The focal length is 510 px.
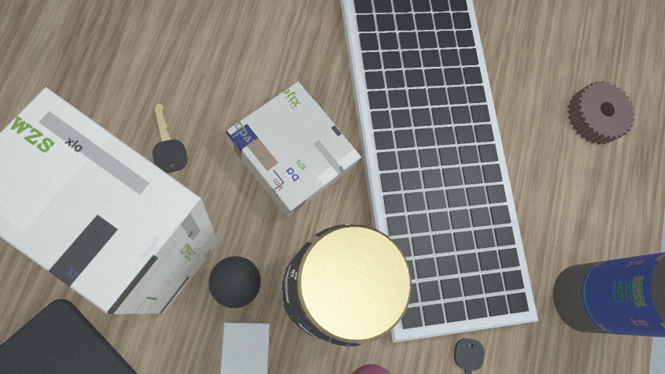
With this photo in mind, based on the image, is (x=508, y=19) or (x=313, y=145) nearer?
(x=313, y=145)

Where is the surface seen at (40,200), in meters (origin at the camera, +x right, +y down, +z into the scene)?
(-0.138, 0.006, 0.241)

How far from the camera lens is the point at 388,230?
429 millimetres

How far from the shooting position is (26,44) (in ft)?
1.415

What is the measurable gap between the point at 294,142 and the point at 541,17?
0.300m

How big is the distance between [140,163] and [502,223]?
0.314m

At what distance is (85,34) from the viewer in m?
0.442

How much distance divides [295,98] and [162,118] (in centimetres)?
11.4

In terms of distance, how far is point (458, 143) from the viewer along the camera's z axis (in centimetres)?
45.9

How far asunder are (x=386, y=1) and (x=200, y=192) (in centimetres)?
24.6

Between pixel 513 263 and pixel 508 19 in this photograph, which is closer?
pixel 513 263

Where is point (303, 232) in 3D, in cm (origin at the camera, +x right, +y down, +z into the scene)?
(-2.5, 3.9, 43.2)

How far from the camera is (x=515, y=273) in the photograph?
43.6 cm

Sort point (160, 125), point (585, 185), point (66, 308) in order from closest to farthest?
point (66, 308), point (160, 125), point (585, 185)

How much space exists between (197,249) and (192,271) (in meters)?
0.050

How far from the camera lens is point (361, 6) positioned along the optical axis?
0.473 meters

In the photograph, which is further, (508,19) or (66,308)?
(508,19)

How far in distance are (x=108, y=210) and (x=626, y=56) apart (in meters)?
0.524

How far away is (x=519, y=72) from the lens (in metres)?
0.505

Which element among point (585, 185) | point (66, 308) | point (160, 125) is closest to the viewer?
point (66, 308)

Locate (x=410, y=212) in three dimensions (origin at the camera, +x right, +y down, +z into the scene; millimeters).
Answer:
(67, 22, 437)

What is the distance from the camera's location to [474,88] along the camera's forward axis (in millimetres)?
472

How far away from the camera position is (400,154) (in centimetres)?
44.5
